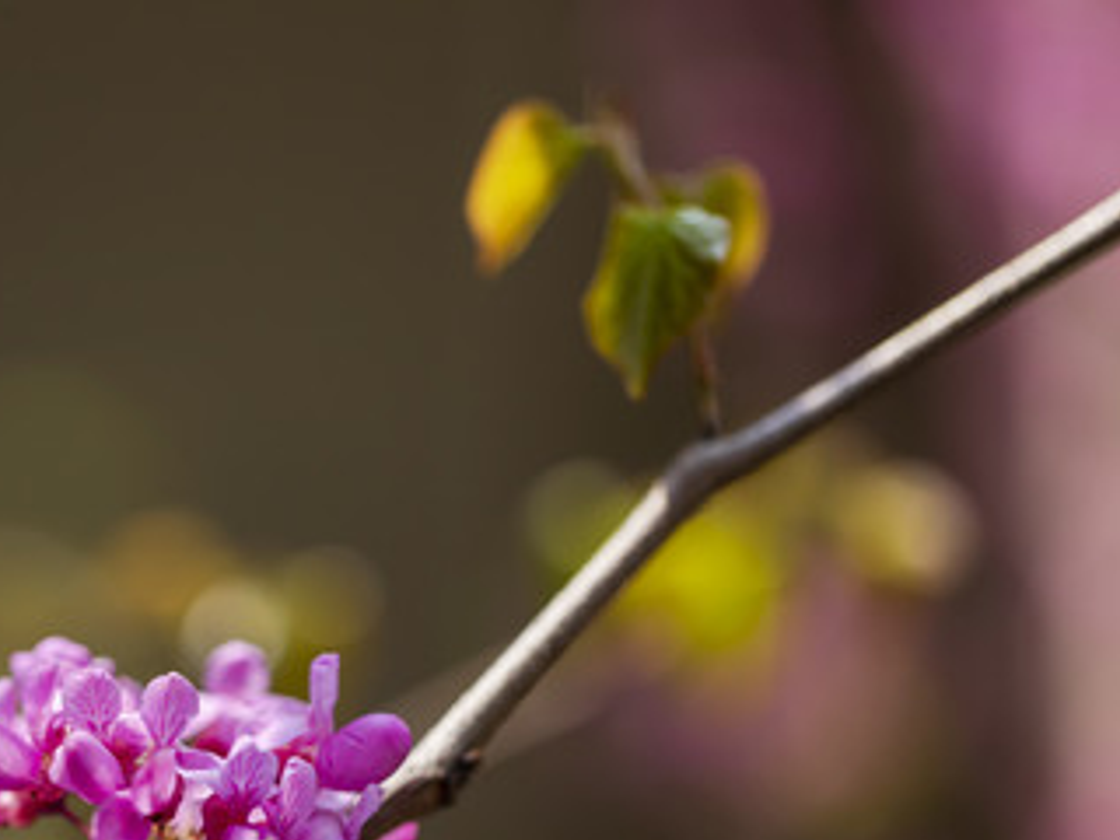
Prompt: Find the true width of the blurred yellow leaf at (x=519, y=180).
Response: Approximately 0.007 metres.

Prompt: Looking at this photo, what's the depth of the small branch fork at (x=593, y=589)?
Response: Approximately 0.218 metres.

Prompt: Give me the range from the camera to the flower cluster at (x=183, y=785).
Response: Approximately 0.211 metres.

